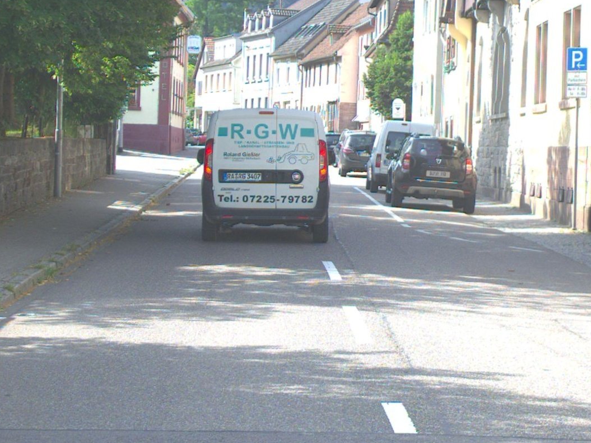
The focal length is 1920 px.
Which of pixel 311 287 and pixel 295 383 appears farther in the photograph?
pixel 311 287

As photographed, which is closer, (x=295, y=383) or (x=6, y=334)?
(x=295, y=383)

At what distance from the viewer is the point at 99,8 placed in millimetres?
23867

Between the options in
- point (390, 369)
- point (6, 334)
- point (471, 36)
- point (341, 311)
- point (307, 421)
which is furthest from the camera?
point (471, 36)

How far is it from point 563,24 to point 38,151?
13.8 m

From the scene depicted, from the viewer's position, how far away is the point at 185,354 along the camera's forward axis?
41.8 feet

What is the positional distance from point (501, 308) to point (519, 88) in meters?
34.5

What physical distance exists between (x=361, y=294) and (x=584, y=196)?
18593 millimetres

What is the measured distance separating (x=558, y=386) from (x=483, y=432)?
77.3 inches

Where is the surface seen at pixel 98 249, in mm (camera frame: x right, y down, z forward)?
(-2370, 333, 23132)

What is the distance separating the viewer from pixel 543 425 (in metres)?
10.1

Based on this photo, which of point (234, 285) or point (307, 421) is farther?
point (234, 285)

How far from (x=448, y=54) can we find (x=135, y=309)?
191 feet

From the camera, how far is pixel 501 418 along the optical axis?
10.2 meters

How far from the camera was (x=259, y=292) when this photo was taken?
1770cm

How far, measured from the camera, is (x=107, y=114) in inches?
2062

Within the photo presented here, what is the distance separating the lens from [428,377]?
1172 centimetres

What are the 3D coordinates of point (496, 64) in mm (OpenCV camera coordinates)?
(5882, -4562, 56139)

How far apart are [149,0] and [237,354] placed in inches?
630

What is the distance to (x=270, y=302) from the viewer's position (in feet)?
54.7

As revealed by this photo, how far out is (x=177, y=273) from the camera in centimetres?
1979

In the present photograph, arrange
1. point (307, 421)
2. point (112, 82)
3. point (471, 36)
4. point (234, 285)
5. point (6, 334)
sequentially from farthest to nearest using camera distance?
point (471, 36) → point (112, 82) → point (234, 285) → point (6, 334) → point (307, 421)

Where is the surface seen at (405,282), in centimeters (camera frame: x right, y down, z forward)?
(110, 61, 1930)
